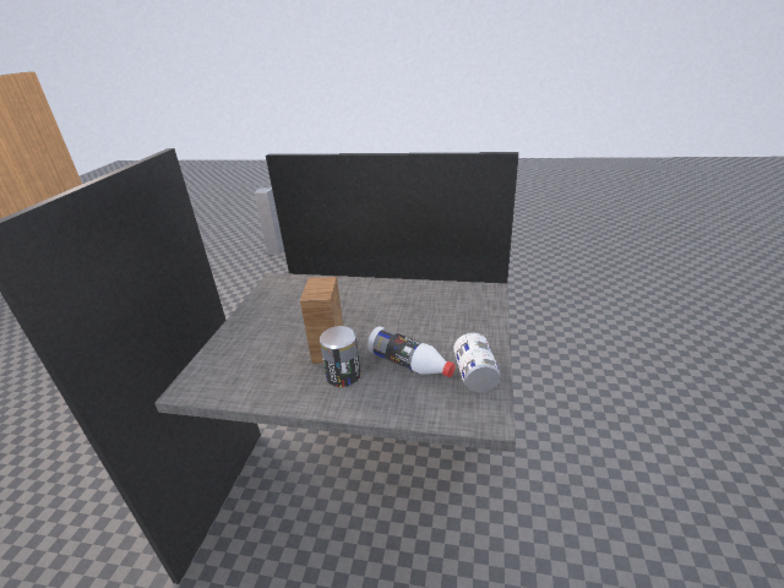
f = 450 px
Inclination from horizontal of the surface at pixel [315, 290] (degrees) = 0
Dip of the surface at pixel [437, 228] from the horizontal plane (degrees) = 90
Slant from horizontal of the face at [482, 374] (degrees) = 89
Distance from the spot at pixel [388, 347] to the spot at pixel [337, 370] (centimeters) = 12.4
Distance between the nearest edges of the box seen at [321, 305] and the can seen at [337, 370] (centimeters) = 1.0
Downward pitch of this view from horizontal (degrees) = 31
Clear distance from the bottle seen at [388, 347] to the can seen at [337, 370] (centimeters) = 4.1
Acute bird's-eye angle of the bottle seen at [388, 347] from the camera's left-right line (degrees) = 36
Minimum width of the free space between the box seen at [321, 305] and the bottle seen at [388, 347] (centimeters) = 6.3
